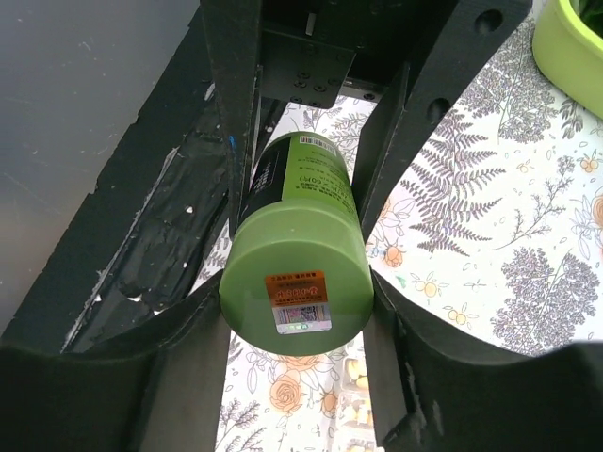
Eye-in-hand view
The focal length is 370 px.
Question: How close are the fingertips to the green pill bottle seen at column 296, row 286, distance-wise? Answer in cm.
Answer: Around 3.6 cm to the green pill bottle seen at column 296, row 286.

